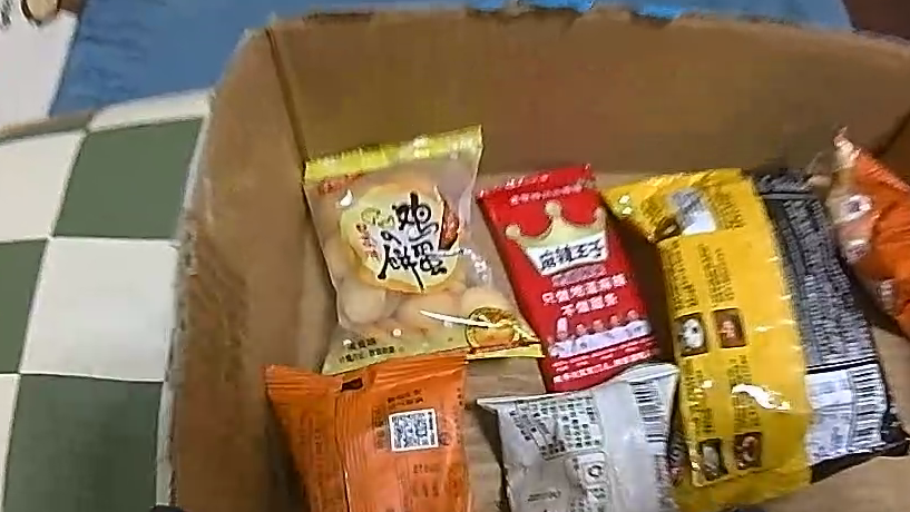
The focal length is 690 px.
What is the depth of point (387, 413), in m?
0.278
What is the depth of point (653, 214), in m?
0.317
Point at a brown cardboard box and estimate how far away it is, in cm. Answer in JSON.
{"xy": [618, 92], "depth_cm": 28.9}
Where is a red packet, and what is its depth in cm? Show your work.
Location: (557, 238)
Endpoints: (517, 296), (624, 256)
Size in the image = √((624 - 517)² + (296 - 256)²) = 114 px
Real size ≈ 5.5 cm
Distance = focal length · real size / size in the image = 690 · 5.5 / 114 = 33.3 cm
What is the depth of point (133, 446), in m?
0.271
